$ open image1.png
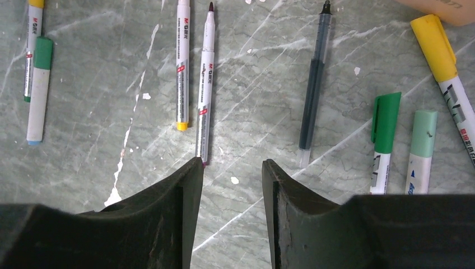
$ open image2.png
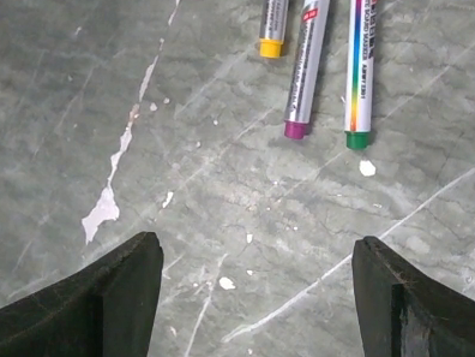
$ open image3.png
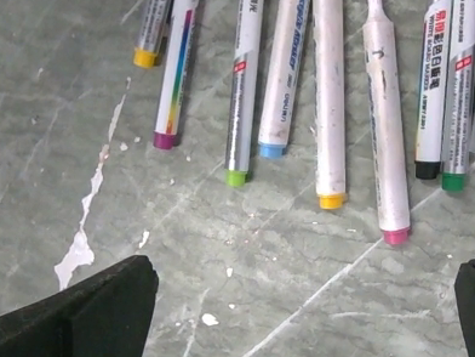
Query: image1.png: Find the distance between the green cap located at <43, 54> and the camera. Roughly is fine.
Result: 0.24m
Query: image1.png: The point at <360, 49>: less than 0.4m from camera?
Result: yep
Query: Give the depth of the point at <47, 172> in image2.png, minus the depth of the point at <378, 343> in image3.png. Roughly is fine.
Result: 0.07m
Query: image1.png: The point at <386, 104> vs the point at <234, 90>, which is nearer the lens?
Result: the point at <386, 104>
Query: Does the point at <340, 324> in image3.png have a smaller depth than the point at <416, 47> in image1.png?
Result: nope
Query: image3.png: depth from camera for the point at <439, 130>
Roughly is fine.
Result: 0.20m
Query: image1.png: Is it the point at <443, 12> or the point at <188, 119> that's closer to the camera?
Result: the point at <443, 12>
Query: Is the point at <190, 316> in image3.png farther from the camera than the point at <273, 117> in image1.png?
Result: yep
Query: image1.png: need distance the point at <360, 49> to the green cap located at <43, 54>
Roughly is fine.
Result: 0.29m
